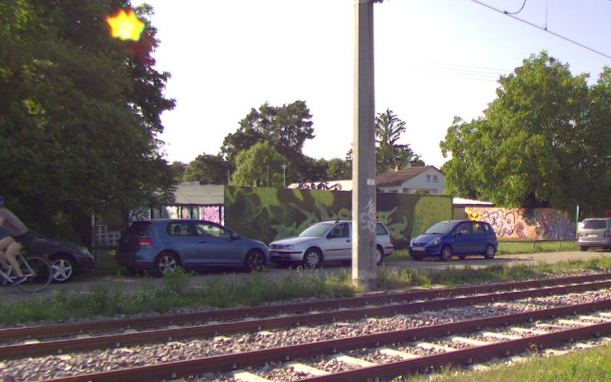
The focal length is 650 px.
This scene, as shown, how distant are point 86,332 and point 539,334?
6220mm

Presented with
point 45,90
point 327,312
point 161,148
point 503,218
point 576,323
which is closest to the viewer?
point 576,323

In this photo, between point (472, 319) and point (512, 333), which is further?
point (472, 319)

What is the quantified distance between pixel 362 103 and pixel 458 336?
6359 millimetres

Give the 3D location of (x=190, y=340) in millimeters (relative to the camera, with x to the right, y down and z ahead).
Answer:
(-1436, 1832, 8317)

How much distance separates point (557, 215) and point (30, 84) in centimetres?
4046

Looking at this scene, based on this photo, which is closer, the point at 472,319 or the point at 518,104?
the point at 472,319

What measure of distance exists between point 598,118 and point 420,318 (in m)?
39.1

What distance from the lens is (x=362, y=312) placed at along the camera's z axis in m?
10.1

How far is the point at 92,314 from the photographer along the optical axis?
1027cm

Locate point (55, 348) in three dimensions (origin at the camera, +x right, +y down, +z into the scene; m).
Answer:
(-2.79, 1.72, 7.55)

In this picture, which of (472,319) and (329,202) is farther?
(329,202)

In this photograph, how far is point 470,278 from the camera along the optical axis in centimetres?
1541

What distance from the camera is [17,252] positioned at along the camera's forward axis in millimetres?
12887

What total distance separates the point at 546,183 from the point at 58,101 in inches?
1387

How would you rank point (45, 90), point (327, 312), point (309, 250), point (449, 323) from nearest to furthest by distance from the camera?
point (449, 323)
point (327, 312)
point (45, 90)
point (309, 250)

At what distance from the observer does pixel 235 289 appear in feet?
40.3

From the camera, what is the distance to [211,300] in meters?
11.3

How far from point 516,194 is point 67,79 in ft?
128

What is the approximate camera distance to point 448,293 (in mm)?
13404

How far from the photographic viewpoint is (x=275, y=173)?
250ft

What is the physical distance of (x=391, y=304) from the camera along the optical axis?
12086 mm

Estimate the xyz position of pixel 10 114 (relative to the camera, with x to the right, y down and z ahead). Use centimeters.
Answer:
(-703, -173, 1664)
